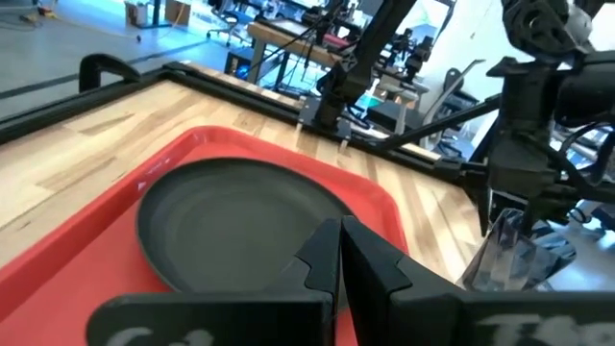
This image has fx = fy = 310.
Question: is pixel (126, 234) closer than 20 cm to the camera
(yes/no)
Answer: No

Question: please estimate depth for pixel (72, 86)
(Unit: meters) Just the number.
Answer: 2.207

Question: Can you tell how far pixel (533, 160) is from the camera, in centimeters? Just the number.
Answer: 31.9

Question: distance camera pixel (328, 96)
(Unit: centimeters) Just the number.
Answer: 67.0

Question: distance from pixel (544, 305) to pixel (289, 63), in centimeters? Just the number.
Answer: 321.9

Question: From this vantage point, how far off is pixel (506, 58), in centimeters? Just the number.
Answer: 37.3

